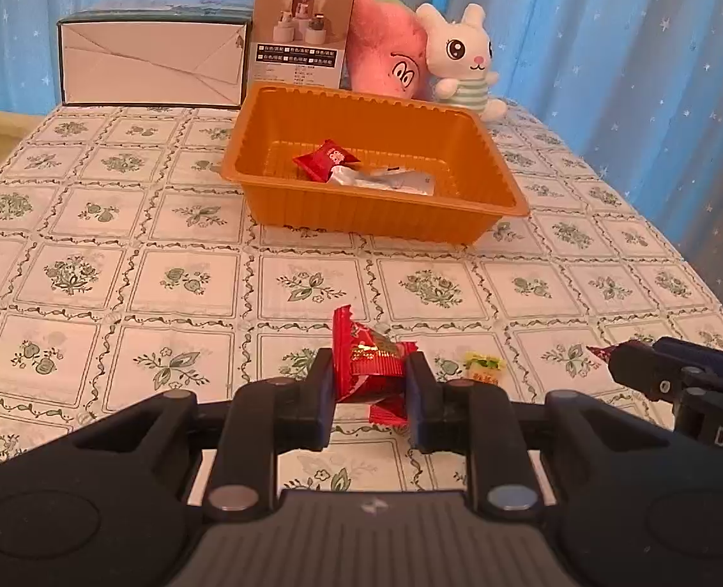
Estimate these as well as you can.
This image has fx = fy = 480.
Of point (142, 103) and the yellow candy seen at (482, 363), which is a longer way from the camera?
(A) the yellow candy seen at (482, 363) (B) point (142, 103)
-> (B)
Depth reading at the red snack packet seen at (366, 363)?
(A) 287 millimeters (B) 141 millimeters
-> (B)
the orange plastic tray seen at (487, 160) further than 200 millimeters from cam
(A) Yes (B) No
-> (A)
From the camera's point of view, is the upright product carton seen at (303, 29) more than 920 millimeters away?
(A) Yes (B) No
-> (B)
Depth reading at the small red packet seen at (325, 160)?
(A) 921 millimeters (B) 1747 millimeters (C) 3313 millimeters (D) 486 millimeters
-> (D)
